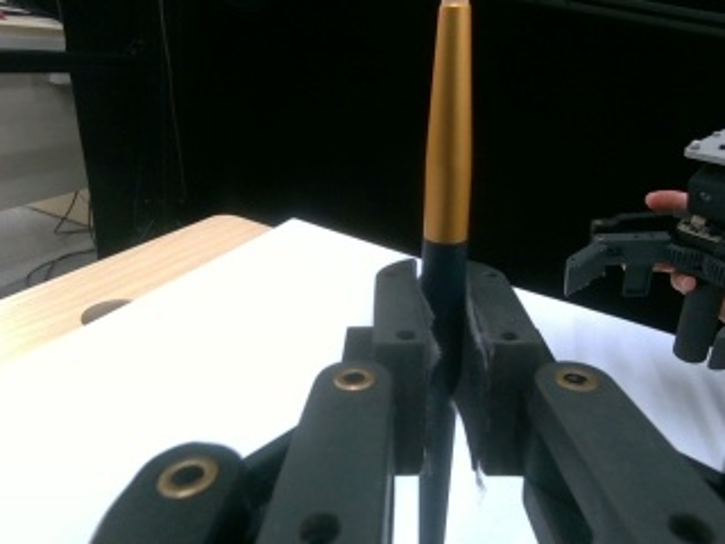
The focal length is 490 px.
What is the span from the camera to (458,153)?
0.283ft

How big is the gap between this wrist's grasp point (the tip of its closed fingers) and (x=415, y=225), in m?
1.162

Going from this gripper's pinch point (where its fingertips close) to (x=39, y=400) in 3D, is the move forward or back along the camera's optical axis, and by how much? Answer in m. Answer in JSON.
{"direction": "forward", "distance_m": 0.188}

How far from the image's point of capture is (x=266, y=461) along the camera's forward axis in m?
0.066

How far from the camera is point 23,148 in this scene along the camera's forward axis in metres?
1.443

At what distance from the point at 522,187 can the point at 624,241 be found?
0.827 meters

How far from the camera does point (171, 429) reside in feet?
0.966

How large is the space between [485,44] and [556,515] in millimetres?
1133

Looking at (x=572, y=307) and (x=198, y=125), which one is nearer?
(x=572, y=307)

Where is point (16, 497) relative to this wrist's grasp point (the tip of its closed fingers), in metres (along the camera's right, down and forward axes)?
(-0.183, 0.102, 0.132)

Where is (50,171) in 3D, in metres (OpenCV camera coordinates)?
(-0.951, -0.309, 1.542)

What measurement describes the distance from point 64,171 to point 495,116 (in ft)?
4.367

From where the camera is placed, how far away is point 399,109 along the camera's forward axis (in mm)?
1167

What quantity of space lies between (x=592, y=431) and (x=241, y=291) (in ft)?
1.344

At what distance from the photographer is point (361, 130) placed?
122.5cm

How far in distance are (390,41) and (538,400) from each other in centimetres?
119.0

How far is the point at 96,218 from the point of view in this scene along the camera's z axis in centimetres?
129.4

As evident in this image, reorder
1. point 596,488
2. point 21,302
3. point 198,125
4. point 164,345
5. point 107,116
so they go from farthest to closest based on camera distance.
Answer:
point 198,125
point 107,116
point 21,302
point 164,345
point 596,488

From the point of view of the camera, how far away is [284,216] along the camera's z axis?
1419 millimetres

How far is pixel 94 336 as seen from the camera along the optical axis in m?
0.358

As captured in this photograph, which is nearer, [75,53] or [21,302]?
[21,302]

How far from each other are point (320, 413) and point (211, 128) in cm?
149.3

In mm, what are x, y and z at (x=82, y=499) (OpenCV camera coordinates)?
(-137, 112, 247)

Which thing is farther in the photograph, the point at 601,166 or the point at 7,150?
the point at 7,150

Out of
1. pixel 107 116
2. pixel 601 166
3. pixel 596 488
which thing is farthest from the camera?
pixel 107 116

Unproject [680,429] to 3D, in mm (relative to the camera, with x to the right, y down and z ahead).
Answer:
(240, 119, 354)

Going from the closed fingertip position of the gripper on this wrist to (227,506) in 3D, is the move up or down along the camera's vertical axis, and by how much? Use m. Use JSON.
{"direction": "down", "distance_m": 0.019}
